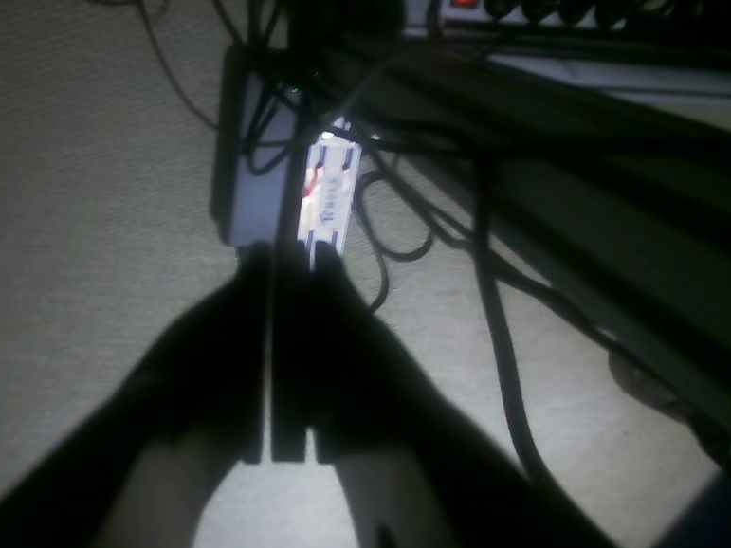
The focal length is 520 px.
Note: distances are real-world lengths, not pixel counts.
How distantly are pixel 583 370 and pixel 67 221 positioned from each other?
929mm

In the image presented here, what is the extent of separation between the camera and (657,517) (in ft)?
4.58

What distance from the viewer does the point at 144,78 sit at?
1.772 feet

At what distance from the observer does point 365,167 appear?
667 mm

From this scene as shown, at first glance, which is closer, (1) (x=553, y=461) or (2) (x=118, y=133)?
(2) (x=118, y=133)

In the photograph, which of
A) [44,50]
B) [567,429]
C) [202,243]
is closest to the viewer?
[44,50]

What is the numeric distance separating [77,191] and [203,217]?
0.15 metres

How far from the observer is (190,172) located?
598 millimetres

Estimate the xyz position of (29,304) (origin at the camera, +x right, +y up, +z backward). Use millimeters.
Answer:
(-441, -39, -619)

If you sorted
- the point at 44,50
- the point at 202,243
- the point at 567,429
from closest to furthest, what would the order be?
the point at 44,50 → the point at 202,243 → the point at 567,429

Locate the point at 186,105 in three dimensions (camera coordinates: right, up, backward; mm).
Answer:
(-201, 188, -563)

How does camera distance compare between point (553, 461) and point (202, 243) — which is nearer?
point (202, 243)

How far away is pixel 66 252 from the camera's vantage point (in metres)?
0.60

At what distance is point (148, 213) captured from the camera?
0.61 m

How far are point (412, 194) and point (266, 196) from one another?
0.713 ft

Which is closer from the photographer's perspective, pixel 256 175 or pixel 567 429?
pixel 256 175

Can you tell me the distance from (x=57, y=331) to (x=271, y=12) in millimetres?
485

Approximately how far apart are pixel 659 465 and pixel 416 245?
928mm

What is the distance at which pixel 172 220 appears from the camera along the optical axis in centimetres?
62.0

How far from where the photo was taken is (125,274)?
63.6 centimetres

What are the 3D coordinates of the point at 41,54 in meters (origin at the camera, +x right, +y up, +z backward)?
(-0.338, 0.230, -0.504)

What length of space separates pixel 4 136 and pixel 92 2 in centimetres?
17.6

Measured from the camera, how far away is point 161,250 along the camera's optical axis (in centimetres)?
63.4
